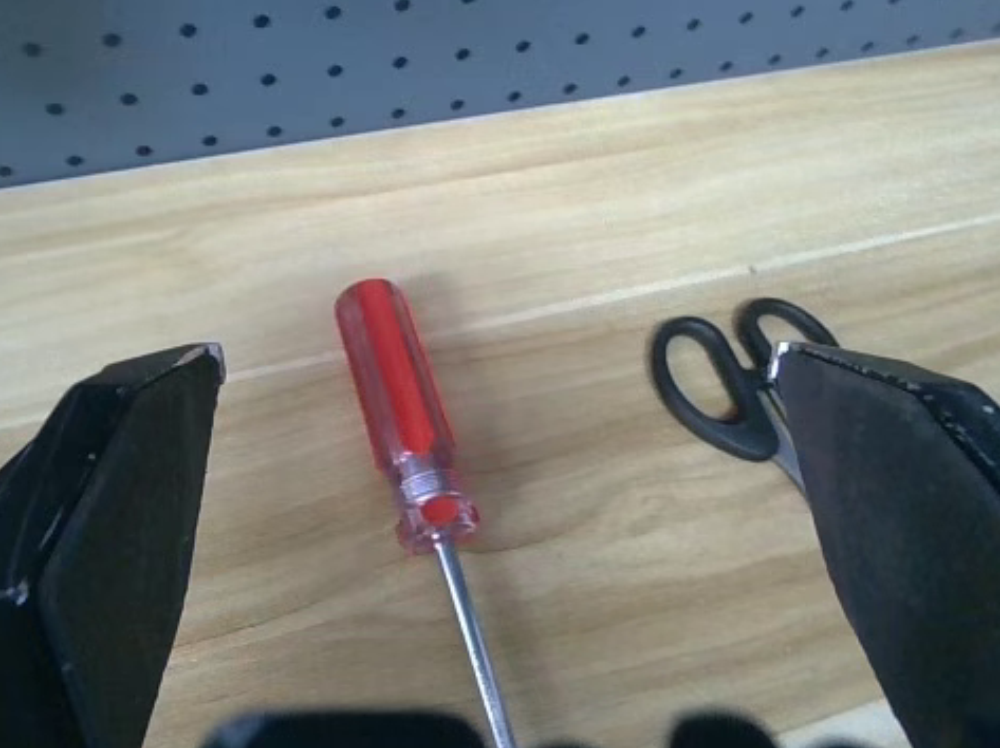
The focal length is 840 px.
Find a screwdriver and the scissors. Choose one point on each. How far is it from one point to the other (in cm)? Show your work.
Screwdriver: at (387, 362), depth ≈ 24.5 cm
Scissors: at (755, 434), depth ≈ 25.0 cm
Gap in the image plane ≈ 11.2 cm
Depth gap = 25.0 − 24.5 = 0.5 cm
Straight-line distance = √(gap in the image plane² + depth gap²) = √(11.2² + 0.5²) = 11.2 cm
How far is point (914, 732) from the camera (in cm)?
7.6
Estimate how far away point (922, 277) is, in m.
0.296
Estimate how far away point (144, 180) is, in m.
0.311
